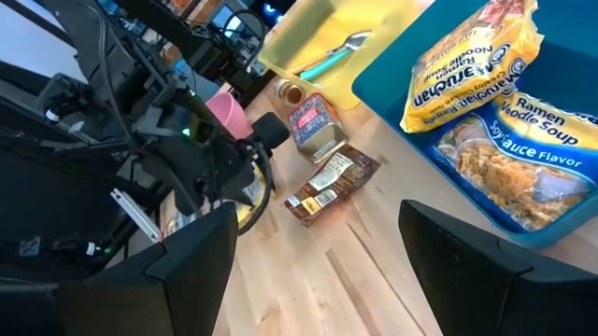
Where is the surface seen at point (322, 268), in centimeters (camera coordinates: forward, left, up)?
(36.1, -3.1, -12.3)

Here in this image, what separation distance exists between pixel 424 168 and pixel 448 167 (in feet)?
0.124

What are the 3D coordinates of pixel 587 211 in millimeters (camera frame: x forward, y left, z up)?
(203, -195, -31)

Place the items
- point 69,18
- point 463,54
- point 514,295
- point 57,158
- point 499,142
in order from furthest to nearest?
point 57,158 → point 69,18 → point 463,54 → point 499,142 → point 514,295

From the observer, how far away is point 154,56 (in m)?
0.328

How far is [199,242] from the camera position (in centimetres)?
7.4

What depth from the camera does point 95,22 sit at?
12.72 inches

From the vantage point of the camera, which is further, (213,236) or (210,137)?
(210,137)

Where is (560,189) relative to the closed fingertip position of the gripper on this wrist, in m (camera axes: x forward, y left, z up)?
(0.112, -0.182, 0.000)

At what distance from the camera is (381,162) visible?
37.4 centimetres

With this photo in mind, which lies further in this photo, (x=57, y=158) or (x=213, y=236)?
(x=57, y=158)

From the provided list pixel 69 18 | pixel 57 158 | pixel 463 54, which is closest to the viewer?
pixel 463 54

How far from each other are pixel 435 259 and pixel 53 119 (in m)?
1.693

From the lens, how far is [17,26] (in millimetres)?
2793

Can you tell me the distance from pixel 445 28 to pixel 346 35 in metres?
0.220

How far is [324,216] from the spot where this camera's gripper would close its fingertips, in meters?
0.290

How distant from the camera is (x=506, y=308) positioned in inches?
2.62

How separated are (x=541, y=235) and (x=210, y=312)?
0.227 m

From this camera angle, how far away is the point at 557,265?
65 millimetres

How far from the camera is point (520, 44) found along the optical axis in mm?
237

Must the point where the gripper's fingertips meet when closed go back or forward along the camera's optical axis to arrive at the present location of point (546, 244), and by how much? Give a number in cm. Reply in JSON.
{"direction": "forward", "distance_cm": 11.5}

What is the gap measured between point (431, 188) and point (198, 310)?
0.971ft

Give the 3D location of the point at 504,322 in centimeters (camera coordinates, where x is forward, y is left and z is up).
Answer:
(6.7, -4.6, -3.5)

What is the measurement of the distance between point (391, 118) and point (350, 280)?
0.204 metres

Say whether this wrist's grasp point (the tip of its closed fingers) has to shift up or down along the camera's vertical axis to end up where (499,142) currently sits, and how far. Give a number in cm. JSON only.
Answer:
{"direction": "up", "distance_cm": 3.8}

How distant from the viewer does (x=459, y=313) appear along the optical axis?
0.081 metres

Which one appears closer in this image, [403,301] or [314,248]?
[403,301]
